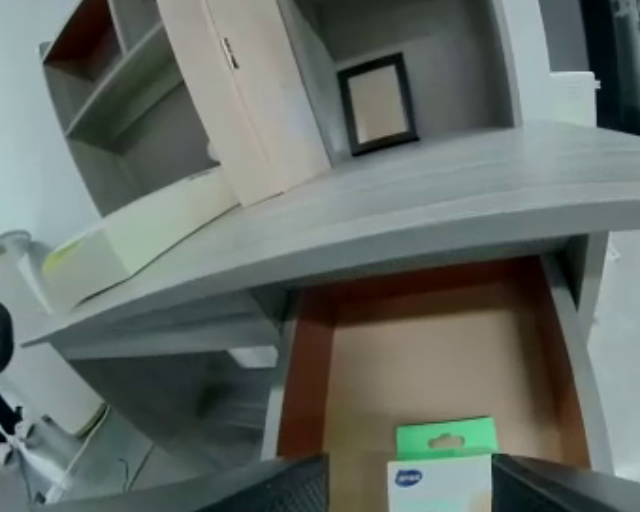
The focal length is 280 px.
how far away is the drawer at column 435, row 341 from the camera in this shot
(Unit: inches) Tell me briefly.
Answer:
From the viewpoint of this photo, the drawer at column 435, row 341 is 7.2 inches away.
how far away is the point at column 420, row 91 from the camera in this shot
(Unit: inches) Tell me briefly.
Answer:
From the viewpoint of this photo, the point at column 420, row 91 is 16.9 inches away.
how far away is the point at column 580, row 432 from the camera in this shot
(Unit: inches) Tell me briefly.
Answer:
From the viewpoint of this photo, the point at column 580, row 432 is 2.9 inches away.
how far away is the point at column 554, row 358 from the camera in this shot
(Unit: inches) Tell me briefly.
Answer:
From the viewpoint of this photo, the point at column 554, row 358 is 4.5 inches away.
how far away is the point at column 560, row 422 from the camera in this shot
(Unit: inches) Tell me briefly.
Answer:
From the viewpoint of this photo, the point at column 560, row 422 is 4.0 inches away.
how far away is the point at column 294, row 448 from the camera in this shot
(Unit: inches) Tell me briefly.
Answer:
From the viewpoint of this photo, the point at column 294, row 448 is 6.1 inches away.
